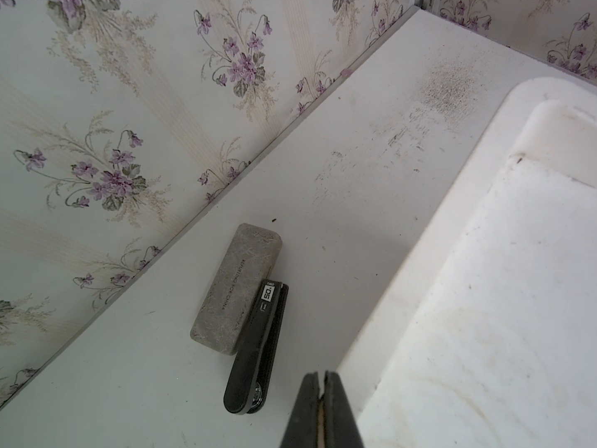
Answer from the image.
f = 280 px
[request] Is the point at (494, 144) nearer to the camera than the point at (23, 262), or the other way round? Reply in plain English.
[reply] Of the point at (23, 262) and the point at (494, 144), the shallower in depth is the point at (494, 144).
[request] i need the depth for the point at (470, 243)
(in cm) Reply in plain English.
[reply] In camera coordinates, the point at (470, 243) has a depth of 13.4 centimeters.
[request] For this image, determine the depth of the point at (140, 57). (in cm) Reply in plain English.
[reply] The camera is separated from the point at (140, 57) by 33.6 centimeters.
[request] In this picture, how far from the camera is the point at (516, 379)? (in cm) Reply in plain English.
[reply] The distance between the camera and the point at (516, 379) comes out to 11.0 centimeters.
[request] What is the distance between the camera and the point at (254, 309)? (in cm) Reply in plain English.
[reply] Looking through the camera, the point at (254, 309) is about 35.8 centimeters away.
